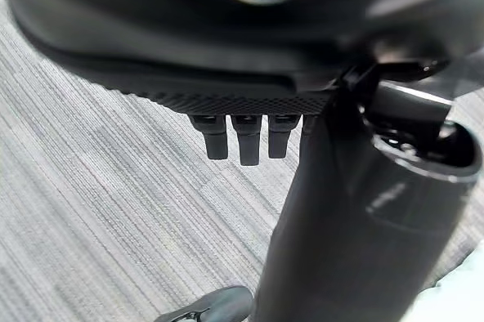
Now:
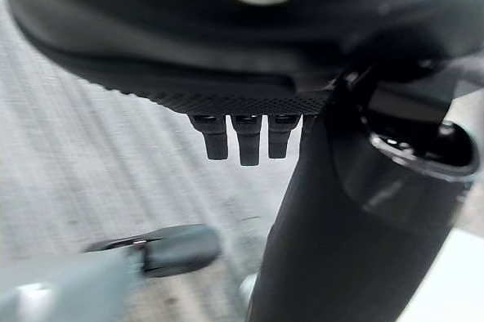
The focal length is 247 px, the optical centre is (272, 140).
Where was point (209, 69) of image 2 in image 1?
on the gripper
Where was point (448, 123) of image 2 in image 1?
on the gripper
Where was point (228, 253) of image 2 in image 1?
hidden
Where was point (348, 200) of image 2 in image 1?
on the gripper
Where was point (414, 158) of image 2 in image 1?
on the gripper
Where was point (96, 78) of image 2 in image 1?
on the gripper
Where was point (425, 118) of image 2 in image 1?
on the gripper
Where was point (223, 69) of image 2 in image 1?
on the gripper
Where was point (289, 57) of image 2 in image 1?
on the gripper
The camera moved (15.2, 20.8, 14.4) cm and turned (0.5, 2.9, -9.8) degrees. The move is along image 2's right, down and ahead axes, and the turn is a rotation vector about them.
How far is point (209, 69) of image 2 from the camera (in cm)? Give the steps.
In image 1: it moves with the camera, so can't triangulate
Depth ~ 6.2 cm
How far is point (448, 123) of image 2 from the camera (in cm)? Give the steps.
In image 1: it moves with the camera, so can't triangulate
Depth ~ 7.1 cm
